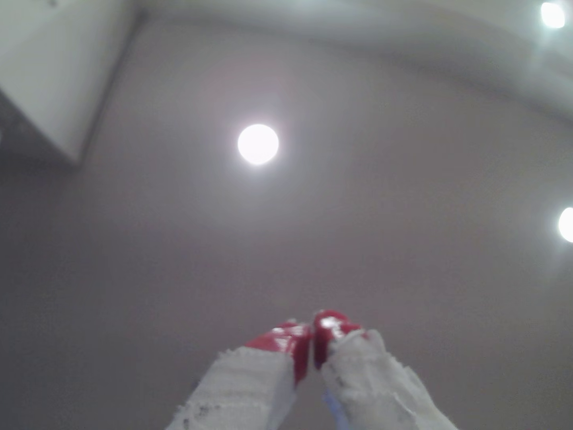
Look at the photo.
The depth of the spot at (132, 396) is 37.2 inches.
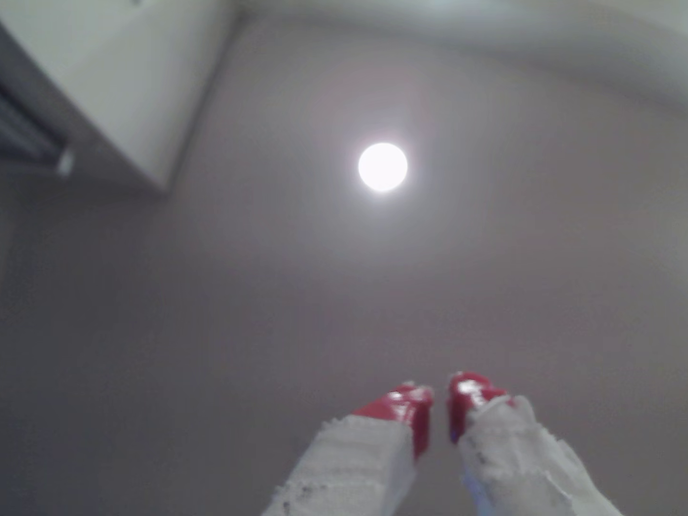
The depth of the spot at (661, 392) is 49.5 inches.
